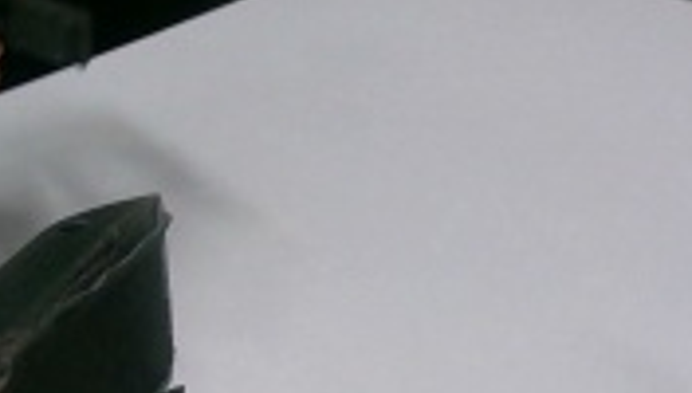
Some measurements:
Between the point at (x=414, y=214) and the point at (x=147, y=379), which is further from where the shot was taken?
point at (x=414, y=214)
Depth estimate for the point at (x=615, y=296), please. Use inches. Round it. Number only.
14
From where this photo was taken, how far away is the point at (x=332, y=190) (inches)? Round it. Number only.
17
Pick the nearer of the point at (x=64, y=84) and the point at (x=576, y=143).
point at (x=576, y=143)
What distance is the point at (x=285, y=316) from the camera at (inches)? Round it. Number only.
15
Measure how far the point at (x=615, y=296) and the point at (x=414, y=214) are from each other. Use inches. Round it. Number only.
4
